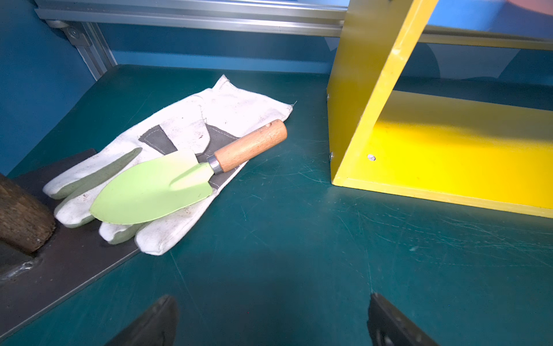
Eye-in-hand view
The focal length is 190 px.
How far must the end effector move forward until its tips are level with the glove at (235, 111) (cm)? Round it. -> 23
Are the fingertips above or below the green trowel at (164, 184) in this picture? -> below
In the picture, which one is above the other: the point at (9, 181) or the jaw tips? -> the point at (9, 181)
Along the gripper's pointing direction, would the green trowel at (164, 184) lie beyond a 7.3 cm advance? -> yep
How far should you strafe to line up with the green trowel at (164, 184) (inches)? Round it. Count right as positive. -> -4
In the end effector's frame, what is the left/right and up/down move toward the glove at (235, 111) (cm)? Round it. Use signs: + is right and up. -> [-5, 6]
